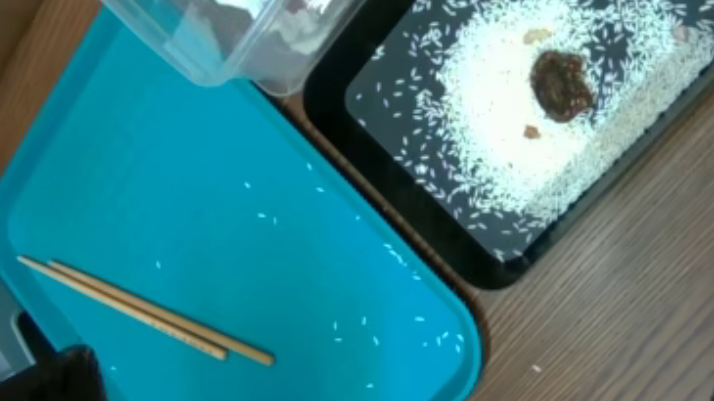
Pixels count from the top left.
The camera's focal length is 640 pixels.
please estimate depth for point (628, 169)
No need to be exact.
Answer: 15 in.
Estimate how far from the lens point (216, 133) is. No need to be exact.
Answer: 20 in.
Which is at less depth: point (681, 300) or point (169, 339)?
Answer: Point (681, 300).
Please tell me the depth of point (384, 153) as seen from the camera. No need to be exact.
Answer: 17 in.
What's the z-distance of point (0, 198) from the camera? No need to be exact.
Answer: 24 in.
What depth would a depth sensor at the camera report for point (194, 343)? No need to be exact.
Answer: 21 in.
Tell me the distance between point (169, 339) and point (194, 343). No need to be exact.
Answer: 1 in.
